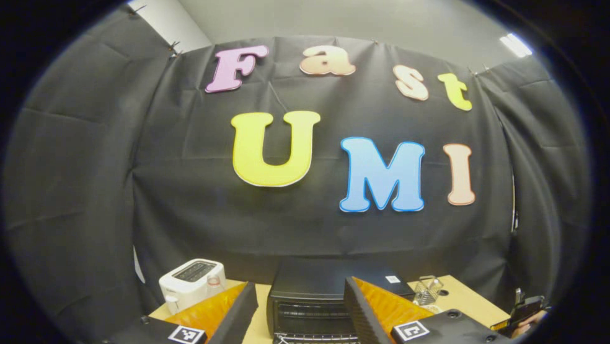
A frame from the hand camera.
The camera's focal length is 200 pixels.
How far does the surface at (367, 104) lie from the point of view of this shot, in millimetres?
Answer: From the viewpoint of this photo, the surface at (367, 104) is 779 millimeters away.
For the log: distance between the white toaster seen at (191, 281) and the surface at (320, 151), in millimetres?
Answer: The vector from the white toaster seen at (191, 281) to the surface at (320, 151) has a length of 673 millimeters.
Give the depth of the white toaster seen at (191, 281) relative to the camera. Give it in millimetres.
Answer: In this image, the depth of the white toaster seen at (191, 281) is roughly 405 millimeters.
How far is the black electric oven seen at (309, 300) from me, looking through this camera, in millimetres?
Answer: Along the camera's viewing axis, the black electric oven seen at (309, 300) is 337 millimeters out.
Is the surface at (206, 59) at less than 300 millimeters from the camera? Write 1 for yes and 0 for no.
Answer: 0
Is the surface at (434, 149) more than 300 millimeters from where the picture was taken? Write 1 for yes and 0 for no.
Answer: 1
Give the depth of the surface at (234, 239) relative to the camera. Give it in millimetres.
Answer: By my estimate, the surface at (234, 239) is 715 millimeters from the camera.
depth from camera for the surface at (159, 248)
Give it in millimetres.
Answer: The camera sees the surface at (159, 248) at a depth of 692 millimeters.
